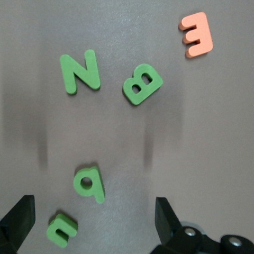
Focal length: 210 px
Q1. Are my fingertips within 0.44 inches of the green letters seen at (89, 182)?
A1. Nope

